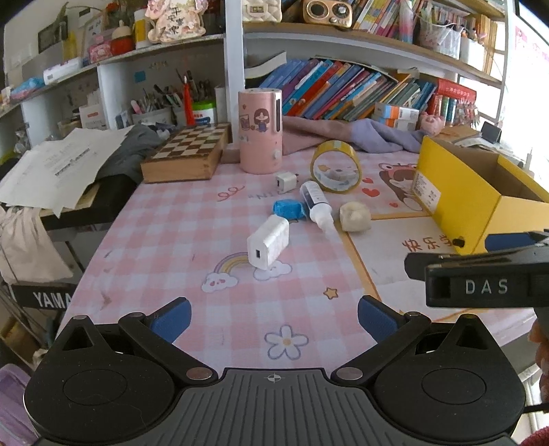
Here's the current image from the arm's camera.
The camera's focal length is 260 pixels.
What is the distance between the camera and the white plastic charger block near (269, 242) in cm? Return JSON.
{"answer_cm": 27.9}

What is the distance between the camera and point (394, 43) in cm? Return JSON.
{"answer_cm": 50.6}

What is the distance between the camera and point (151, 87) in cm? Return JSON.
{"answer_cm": 76.1}

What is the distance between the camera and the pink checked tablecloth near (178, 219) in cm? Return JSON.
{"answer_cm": 38.2}

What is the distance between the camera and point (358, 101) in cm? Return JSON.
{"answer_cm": 69.0}

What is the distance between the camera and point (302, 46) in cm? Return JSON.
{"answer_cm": 72.3}

